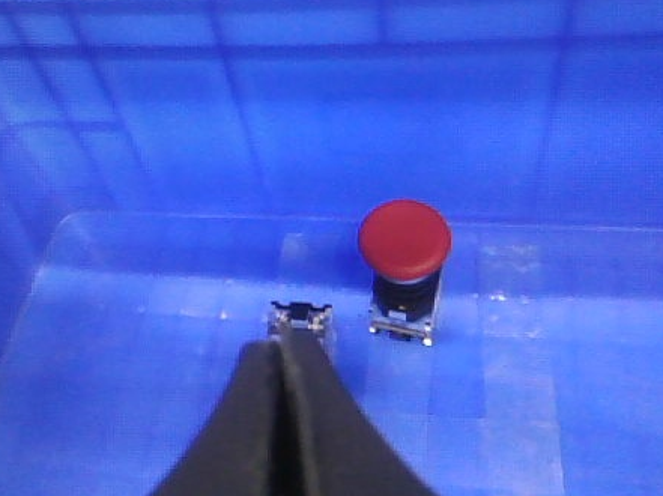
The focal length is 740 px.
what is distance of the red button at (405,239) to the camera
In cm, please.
31.3 cm
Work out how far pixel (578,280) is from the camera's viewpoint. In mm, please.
378 mm
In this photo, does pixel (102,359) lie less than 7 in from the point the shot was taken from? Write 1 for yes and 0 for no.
0
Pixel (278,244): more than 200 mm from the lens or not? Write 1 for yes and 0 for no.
1
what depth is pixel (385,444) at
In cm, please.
8.3 cm
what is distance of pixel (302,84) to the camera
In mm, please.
322 mm
